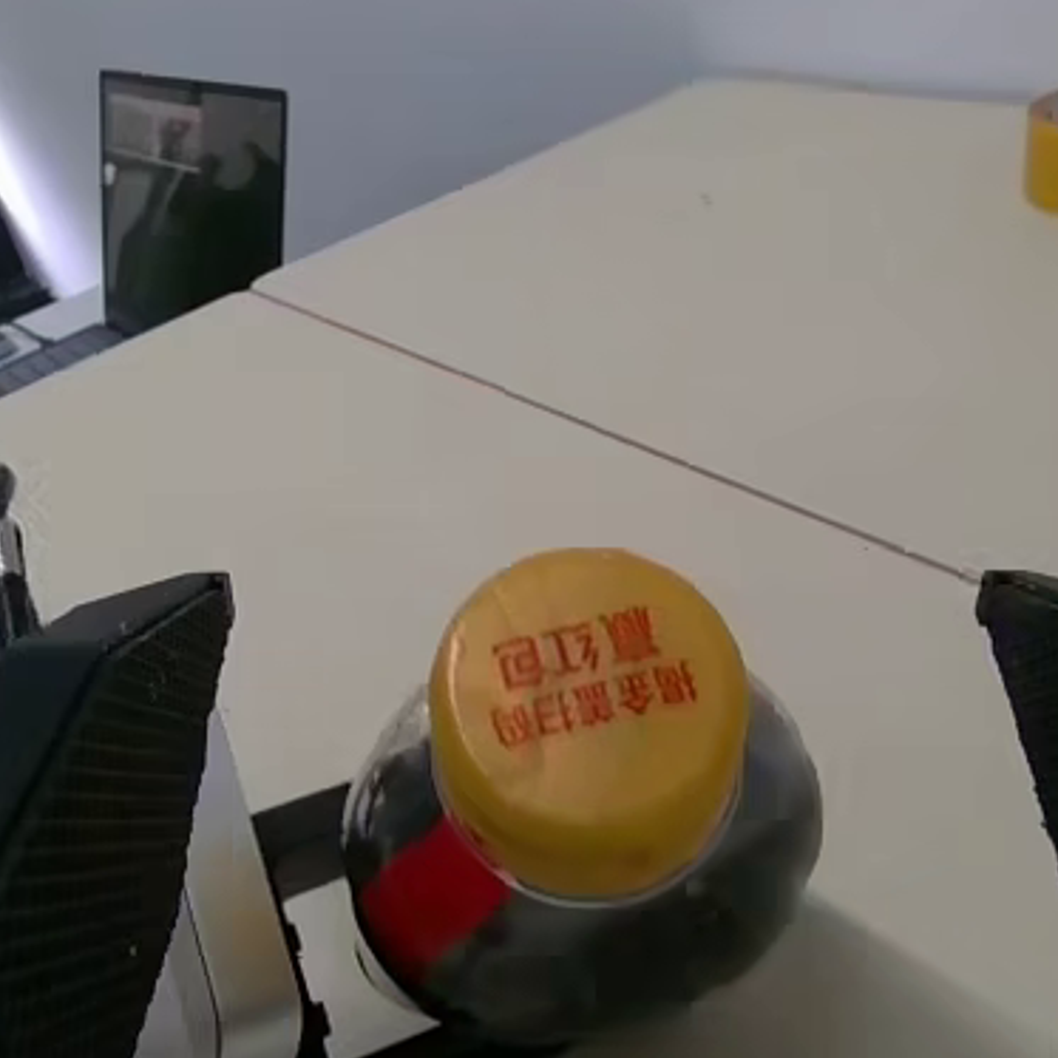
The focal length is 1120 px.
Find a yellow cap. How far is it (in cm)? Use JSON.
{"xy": [591, 687], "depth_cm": 12.3}
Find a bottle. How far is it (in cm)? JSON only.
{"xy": [582, 821], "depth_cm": 11.6}
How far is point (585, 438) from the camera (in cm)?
40.1
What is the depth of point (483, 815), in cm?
11.9
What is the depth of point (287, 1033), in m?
0.132
